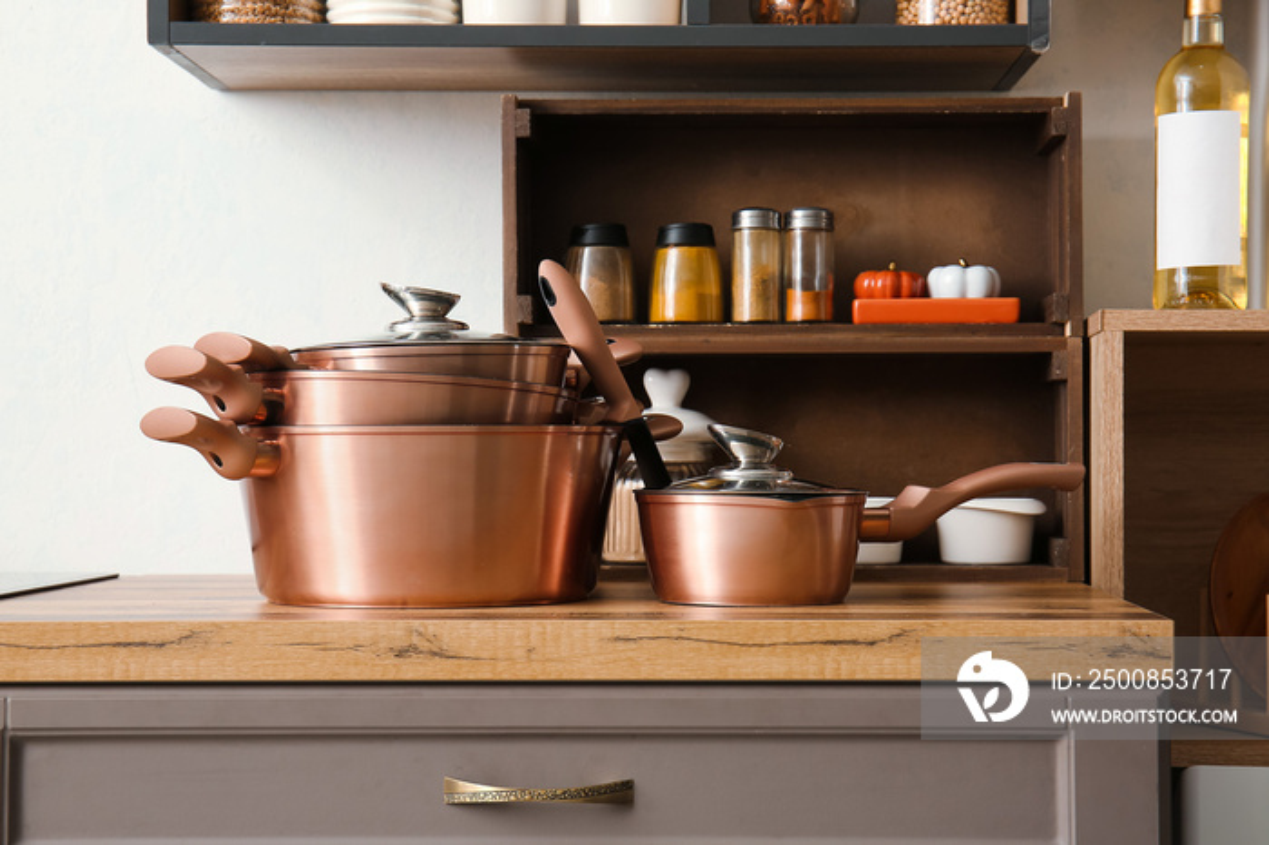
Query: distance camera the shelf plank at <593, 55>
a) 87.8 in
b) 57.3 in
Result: b)
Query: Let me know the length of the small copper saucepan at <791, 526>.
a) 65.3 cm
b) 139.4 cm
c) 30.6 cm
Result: c)
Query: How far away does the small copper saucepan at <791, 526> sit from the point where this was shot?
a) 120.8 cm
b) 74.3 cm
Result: a)
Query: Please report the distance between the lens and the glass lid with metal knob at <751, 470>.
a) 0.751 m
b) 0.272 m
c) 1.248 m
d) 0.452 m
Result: c)
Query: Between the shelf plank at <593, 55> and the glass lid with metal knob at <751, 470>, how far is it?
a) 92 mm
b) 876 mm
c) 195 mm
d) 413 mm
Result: d)
